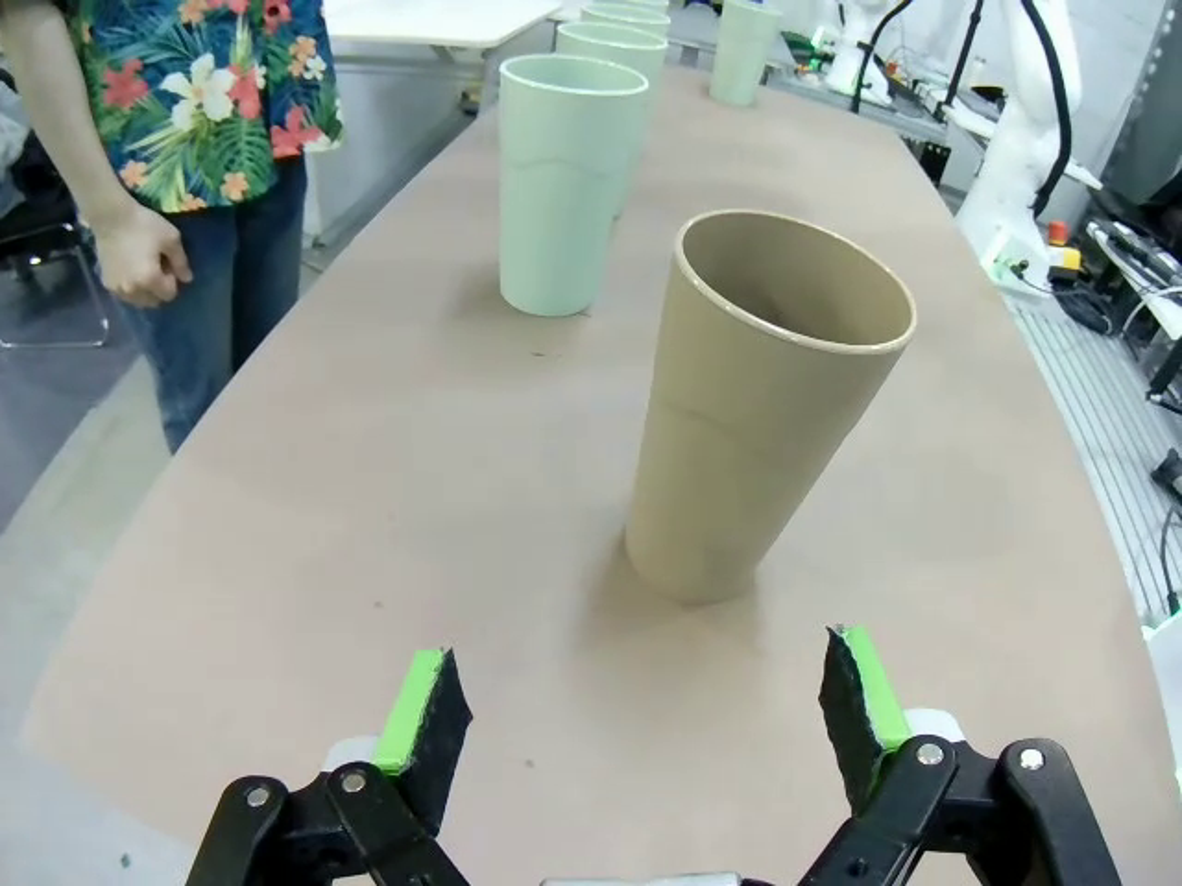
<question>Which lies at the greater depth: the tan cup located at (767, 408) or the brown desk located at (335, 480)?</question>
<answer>The brown desk sits farther back.</answer>
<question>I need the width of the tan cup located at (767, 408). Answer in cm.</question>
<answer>It measures about 7cm.</answer>
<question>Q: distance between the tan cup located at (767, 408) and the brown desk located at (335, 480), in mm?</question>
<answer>It's about 226mm.</answer>
